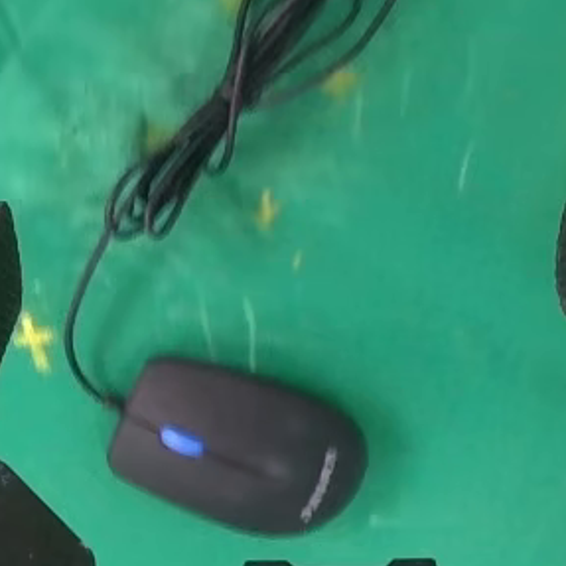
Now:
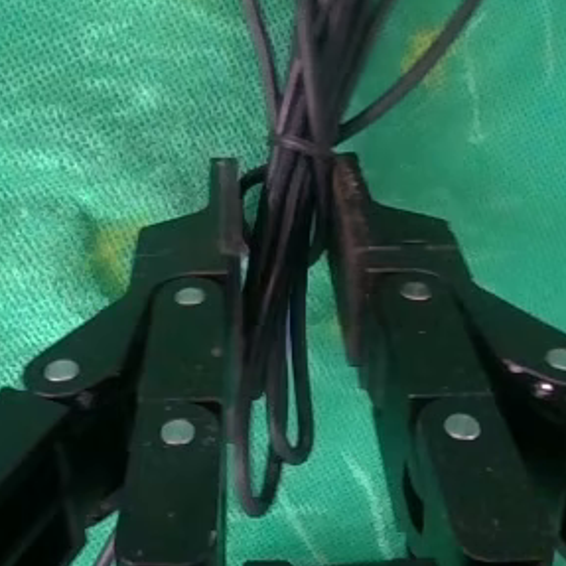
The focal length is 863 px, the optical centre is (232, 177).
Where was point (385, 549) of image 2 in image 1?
[254, 361]
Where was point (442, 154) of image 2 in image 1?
[335, 138]
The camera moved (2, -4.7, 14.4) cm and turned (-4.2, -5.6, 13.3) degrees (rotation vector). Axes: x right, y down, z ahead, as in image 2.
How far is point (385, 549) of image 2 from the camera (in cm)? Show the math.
Match in image 1: (254, 361)
Lens distortion: small
Without the rotation = (254, 361) rotated by (4.2, 5.6, -13.3) degrees = (372, 278)
Shift in y = 278 - 549 = -271 px
Pixels from centre = 278 - 177 = 101 px
Depth = (focal length * move down - pixels from centre * move ahead) / shift = (863 * (-4.7) - 101 * 14.4) / (-271) = (-4056.1 - 1454.4) / (-271) = -5510.5 / (-271) = 20.3 cm
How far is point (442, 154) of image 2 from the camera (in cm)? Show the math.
Match in image 1: (335, 138)
Lens distortion: small
Without the rotation = (335, 138) rotated by (4.2, 5.6, -13.3) degrees = (403, 41)
Shift in y = 41 - 154 = -113 px
Pixels from centre = 41 - 177 = -136 px
Depth = (focal length * move down - pixels from centre * move ahead) / shift = (863 * (-4.7) - (-136) * 14.4) / (-113) = (-4056.1 - (-1958.4)) / (-113) = -2097.7 / (-113) = 18.6 cm
